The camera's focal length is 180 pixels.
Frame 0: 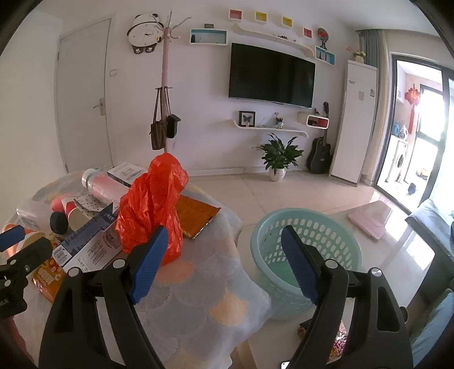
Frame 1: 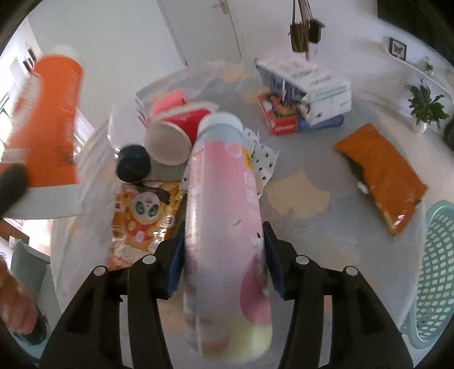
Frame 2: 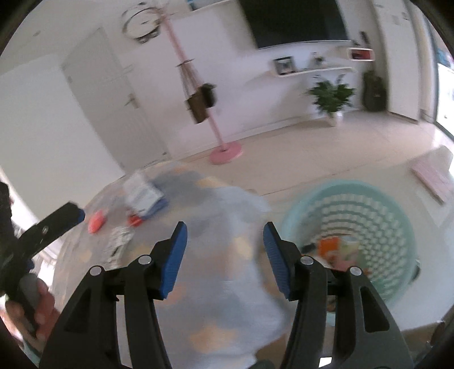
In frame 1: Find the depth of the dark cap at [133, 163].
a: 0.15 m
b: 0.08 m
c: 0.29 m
a
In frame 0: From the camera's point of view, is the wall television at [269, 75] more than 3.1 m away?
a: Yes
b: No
b
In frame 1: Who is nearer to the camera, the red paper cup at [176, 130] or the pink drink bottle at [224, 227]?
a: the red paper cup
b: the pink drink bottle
b
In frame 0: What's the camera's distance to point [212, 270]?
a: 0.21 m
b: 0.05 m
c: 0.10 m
a
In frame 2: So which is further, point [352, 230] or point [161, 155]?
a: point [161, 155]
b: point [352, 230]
a
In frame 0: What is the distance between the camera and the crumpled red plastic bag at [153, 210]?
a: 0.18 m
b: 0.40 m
a
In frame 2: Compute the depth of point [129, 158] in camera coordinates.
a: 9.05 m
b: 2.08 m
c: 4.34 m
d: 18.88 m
b
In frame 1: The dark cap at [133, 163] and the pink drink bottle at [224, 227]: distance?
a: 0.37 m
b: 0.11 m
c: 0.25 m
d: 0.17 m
b
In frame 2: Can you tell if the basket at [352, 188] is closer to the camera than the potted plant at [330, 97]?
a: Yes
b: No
a
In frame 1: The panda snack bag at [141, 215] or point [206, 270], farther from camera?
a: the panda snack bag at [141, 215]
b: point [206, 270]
a
